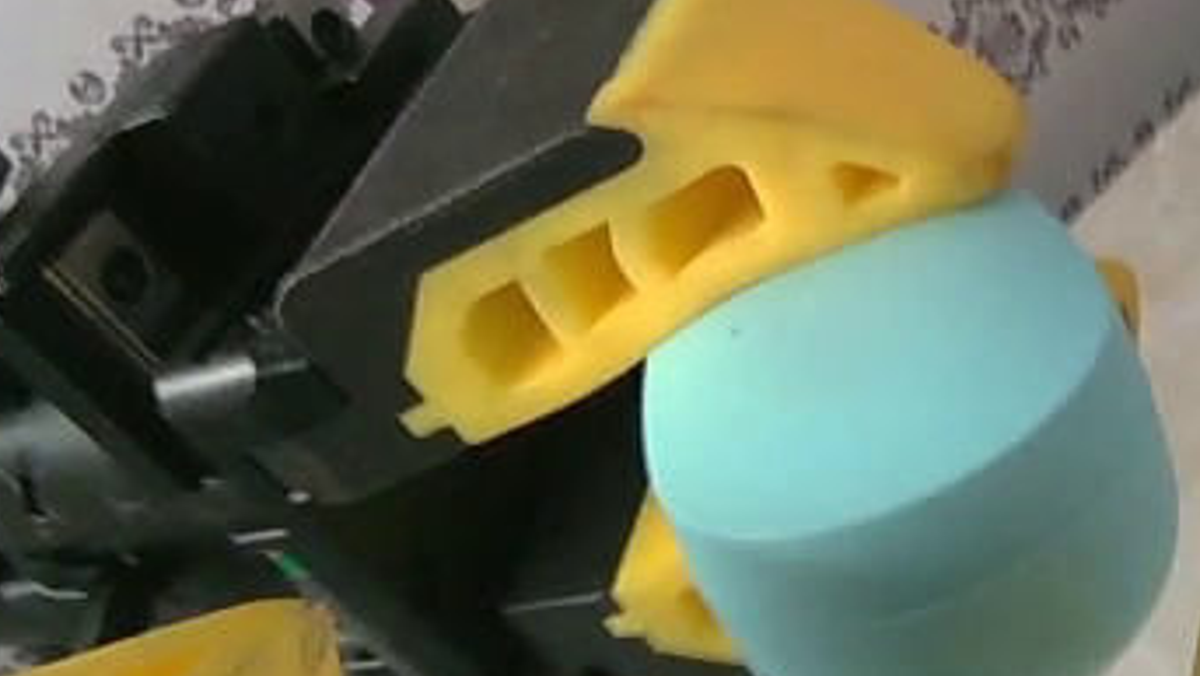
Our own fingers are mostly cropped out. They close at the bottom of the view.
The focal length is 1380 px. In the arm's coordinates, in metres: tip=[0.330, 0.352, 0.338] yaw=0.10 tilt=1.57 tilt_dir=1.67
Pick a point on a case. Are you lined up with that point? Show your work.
Case: pixel (918, 467)
Going straight down, the gripper lands: below the picture
Offset right in the picture ≈ 0.013 m
Offset up in the picture ≈ 0.012 m
Picture right, in the arm's axes = (cos(yaw), sin(yaw)) = (cos(0.10), sin(0.10)) = (0.995, 0.100)
Picture up, in the arm's axes = (-sin(yaw), cos(yaw)) = (-0.100, 0.995)
Move = offset right · picture right + offset up · picture up = 0.013 · (0.995, 0.100) + 0.012 · (-0.100, 0.995) = (0.012, 0.013) m
New position = tip + move = (0.330, 0.352) + (0.012, 0.013) = (0.342, 0.365) m
Length of the move = √(0.012² + 0.013²) = 0.018 m
Lined up (within 0.02 m)? 0.018 < 0.02, so yes
